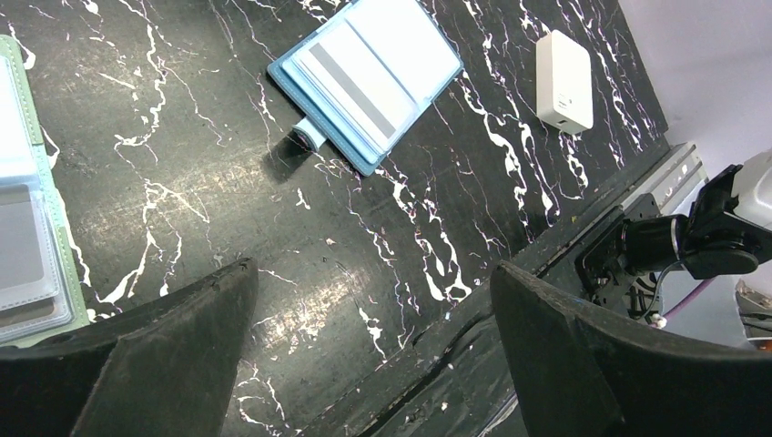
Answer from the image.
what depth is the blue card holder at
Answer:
0.300 meters.
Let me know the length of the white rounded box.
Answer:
Around 0.113 meters long.
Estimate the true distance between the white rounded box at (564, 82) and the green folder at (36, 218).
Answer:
That's roughly 0.467 meters.
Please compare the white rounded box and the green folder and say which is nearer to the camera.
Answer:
The green folder is nearer.
